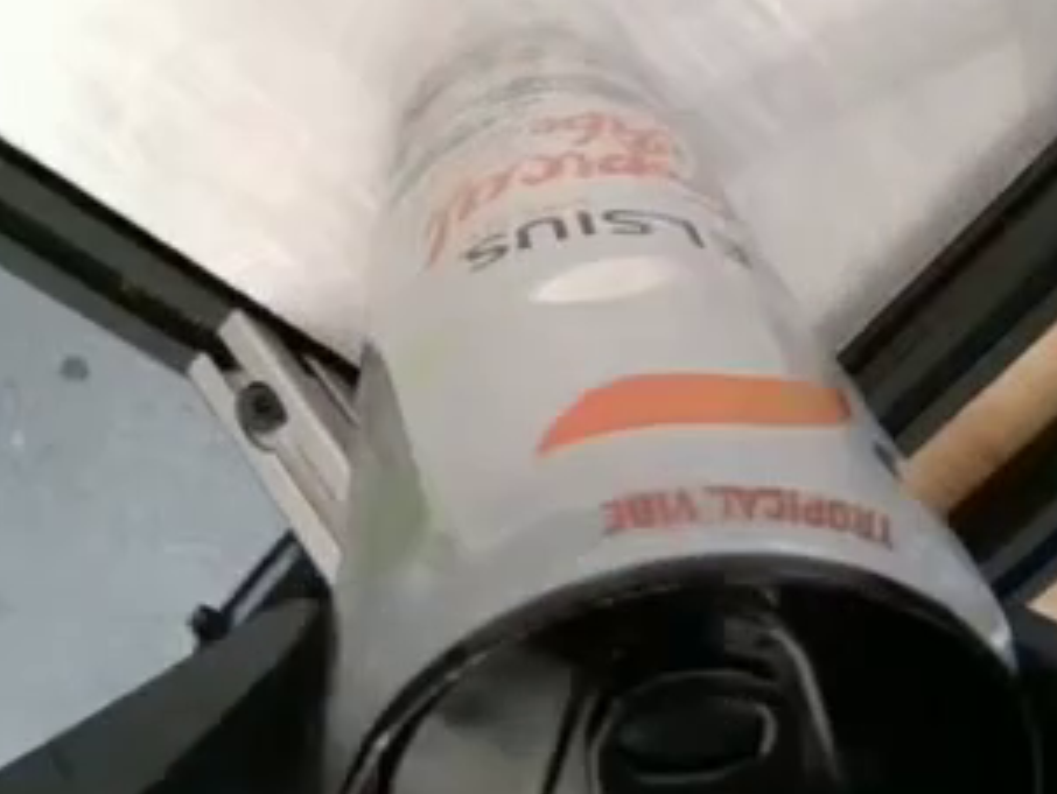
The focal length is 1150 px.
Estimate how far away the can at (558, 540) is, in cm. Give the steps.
Physical size ~ 5.4 cm
Endpoints: (344, 540), (953, 540)
Apparent size = 953 - 344 = 609 px
Depth = focal length * physical size / apparent size = 1150 * 5.4 / 609 = 10.2 cm
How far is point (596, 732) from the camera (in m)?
0.094
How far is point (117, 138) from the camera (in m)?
0.213
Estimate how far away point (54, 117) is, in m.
0.210
